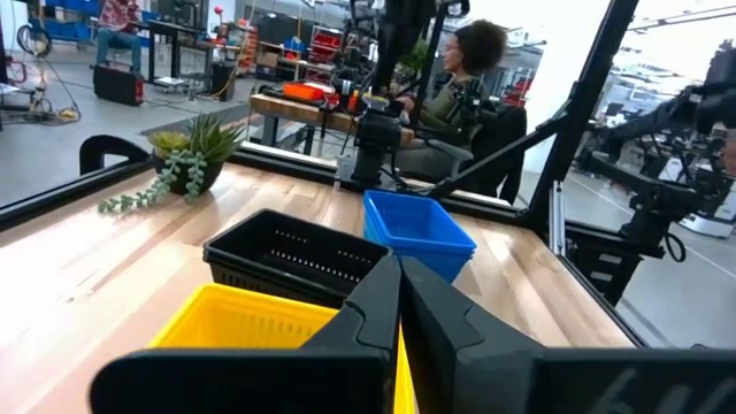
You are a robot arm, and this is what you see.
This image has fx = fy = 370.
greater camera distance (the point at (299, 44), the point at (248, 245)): the point at (299, 44)
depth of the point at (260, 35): 420cm
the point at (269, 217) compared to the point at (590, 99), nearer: the point at (269, 217)
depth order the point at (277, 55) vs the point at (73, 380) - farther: the point at (277, 55)
